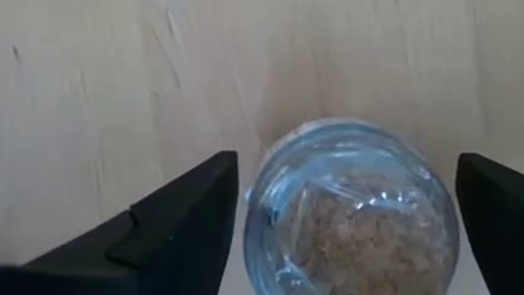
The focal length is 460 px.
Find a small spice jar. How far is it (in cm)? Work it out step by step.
Position in the image: (350, 223)
Edges: (247, 221), (457, 252)
Apparent size = sqrt((457 - 247)^2 + (252 - 221)^2) = 212 px
Actual size ≈ 4.2 cm
Distance = focal length * actual size / apparent size = 460 * 4.2 / 212 = 9.1 cm
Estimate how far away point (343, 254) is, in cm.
8.7
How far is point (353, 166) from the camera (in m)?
0.092
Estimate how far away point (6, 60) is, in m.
0.124
